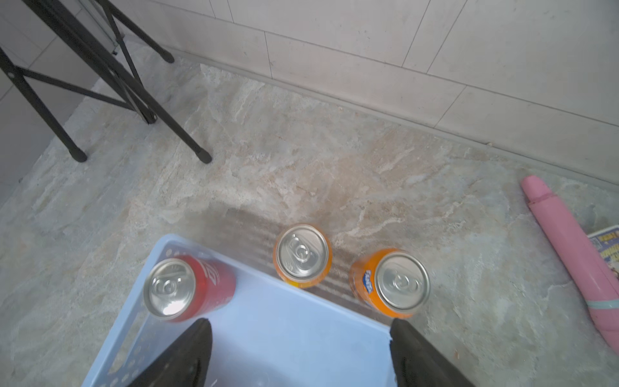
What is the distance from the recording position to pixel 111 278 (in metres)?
0.348

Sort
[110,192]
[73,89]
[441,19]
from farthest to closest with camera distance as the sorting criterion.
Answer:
[110,192]
[73,89]
[441,19]

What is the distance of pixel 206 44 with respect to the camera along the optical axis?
1.301ft

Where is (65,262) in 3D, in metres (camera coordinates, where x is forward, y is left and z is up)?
(0.360, 0.389, -0.087)

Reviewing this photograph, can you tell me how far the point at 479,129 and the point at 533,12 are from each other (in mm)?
160

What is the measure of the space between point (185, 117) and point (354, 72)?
328 mm

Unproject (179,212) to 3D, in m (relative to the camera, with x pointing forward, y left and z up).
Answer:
(0.374, 0.207, -0.010)

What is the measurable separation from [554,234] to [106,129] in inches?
30.59

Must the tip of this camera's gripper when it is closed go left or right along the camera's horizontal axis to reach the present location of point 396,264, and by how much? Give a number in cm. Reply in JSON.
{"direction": "right", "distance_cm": 9.7}

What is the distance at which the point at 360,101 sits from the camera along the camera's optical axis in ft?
1.281

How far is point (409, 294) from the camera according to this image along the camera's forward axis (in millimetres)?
211

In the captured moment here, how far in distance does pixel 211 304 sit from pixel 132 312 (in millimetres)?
93

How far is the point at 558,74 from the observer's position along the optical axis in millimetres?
266

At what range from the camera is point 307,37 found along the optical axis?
32.6cm

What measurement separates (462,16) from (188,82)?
1.544ft

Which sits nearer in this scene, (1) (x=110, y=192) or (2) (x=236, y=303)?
(2) (x=236, y=303)

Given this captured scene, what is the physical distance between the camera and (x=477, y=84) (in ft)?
1.001

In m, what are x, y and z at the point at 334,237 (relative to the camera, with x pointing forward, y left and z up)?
(0.345, -0.055, -0.048)

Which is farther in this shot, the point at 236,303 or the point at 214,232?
the point at 214,232

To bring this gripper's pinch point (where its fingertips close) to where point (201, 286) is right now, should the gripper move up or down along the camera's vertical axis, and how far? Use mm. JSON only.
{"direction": "down", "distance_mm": 29}

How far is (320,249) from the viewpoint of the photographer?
229 millimetres

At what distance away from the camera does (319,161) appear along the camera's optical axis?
38.6 cm

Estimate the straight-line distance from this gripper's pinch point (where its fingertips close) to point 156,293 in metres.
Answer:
0.200

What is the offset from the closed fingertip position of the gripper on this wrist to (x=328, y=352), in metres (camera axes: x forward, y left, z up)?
(0.201, -0.038, -0.136)

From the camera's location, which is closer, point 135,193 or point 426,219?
point 426,219

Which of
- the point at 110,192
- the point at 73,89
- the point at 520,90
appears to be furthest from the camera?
the point at 110,192

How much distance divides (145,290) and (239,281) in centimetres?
12.7
